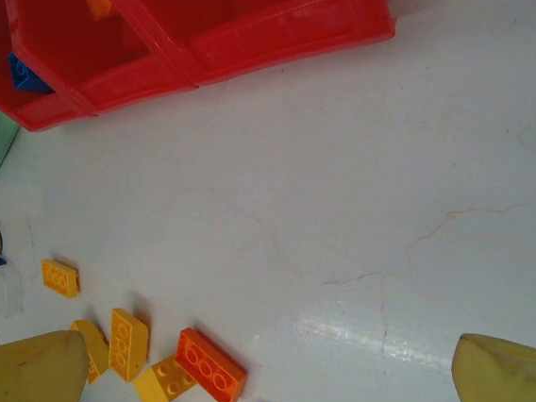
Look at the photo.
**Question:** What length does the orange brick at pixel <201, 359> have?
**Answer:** 6.6 centimeters.

